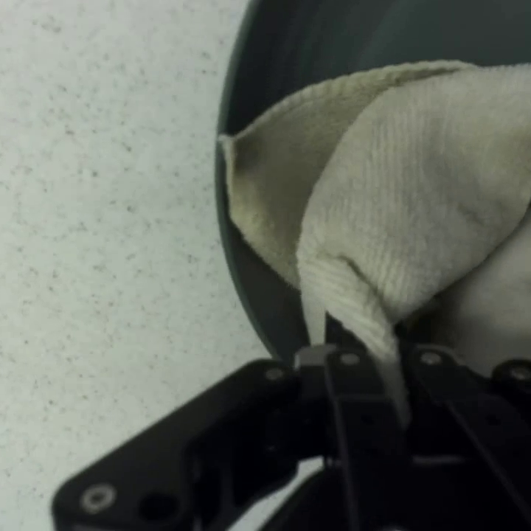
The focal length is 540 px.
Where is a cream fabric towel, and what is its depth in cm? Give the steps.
Position in the image: (428, 179)
Edges: (344, 135), (500, 241)
Size in pixels = √((500 − 344)² + (241 − 135)²) = 189 px
Physical size ≈ 6.0 cm
Depth = focal length × physical size / size in pixels = 540 × 6.0 / 189 = 17.1 cm
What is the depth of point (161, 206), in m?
0.21
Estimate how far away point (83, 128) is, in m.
0.20
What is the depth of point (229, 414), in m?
0.10
